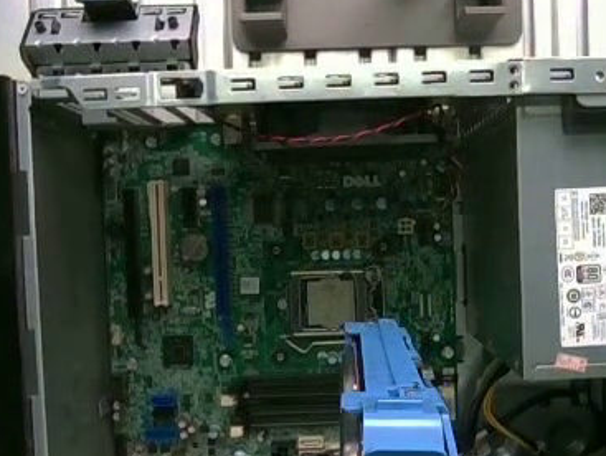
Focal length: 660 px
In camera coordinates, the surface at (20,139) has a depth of 316 mm.
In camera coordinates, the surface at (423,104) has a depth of 314 mm.
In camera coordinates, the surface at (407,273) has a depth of 457 mm.
